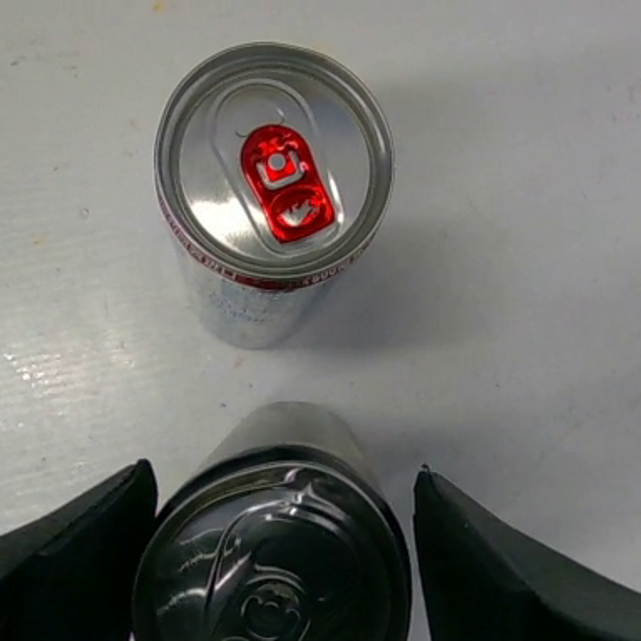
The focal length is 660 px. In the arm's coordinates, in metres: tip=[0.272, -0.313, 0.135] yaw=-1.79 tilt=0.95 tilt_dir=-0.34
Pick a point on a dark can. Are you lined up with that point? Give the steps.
Dark can: at (273, 594)
Going straight down, the gripper lands at: (282, 483)
Error right in the image ~ -0.005 m
Error up in the image ~ -0.019 m
Image right, in the arm's axes = (cos(yaw), sin(yaw)) = (cos(-1.79), sin(-1.79)) = (-0.217, -0.976)
Image up, in the arm's axes = (-sin(yaw), cos(yaw)) = (0.976, -0.217)
Move = error right * image right + error up * image up = -0.005 * (-0.217, -0.976) + (-0.019) * (0.976, -0.217) = (-0.017, 0.009) m
Target = tip + move = (0.272, -0.313) + (-0.017, 0.009) = (0.255, -0.304) m
Length of the move = sqrt((-0.017)**2 + 0.009**2) = 0.019 m
Lined up (within 0.02 m)? 0.019 < 0.02, so yes
